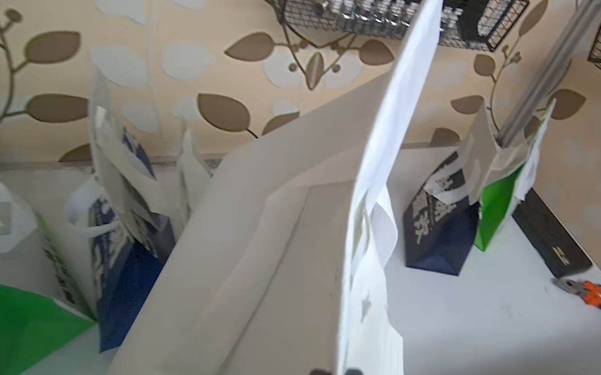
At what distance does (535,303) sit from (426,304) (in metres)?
0.217

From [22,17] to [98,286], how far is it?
0.365 m

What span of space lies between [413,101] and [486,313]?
0.569 meters

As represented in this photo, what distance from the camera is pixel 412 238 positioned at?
2.106ft

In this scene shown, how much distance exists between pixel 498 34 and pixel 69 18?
63.6 centimetres

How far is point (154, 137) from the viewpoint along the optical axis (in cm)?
71.6

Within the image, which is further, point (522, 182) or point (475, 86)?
point (475, 86)

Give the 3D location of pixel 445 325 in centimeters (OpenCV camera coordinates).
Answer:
(23.7, 21.0, 57.6)

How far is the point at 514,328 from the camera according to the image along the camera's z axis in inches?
23.18

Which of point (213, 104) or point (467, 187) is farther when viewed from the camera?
point (213, 104)

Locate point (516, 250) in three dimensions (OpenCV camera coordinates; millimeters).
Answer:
(438, 119, 701)

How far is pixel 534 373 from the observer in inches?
21.37

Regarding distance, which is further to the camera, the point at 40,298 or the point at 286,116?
the point at 286,116

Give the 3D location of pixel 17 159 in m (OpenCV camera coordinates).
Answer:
(-0.482, -0.047, 0.684)

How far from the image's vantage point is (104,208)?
0.488 metres

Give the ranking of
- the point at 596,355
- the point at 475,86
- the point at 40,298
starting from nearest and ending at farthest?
1. the point at 40,298
2. the point at 596,355
3. the point at 475,86

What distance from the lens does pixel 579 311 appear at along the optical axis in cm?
62.7

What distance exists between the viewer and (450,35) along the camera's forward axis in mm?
528

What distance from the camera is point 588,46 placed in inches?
30.03

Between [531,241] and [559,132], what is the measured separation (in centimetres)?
30.8

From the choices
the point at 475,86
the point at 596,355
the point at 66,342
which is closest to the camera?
the point at 66,342

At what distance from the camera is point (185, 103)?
0.683m

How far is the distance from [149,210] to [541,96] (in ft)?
3.046
